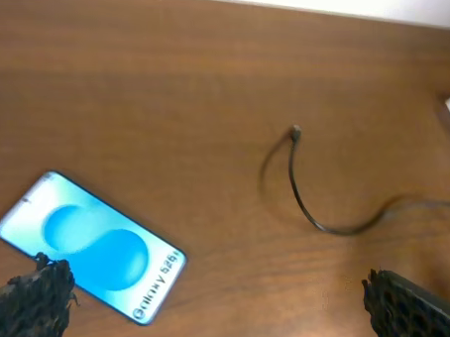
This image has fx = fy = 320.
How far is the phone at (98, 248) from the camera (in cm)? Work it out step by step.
Actual span: about 15.9 cm
Endpoints: (20, 200), (168, 292)
Apparent span = sqrt((168 - 20)^2 + (292 - 200)^2) = 174 px
Distance = focal length * actual span / apparent span = 320 * 15.9 / 174 = 29.2 cm
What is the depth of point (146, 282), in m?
0.29
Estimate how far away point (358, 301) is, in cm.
36.0
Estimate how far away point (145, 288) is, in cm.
29.2
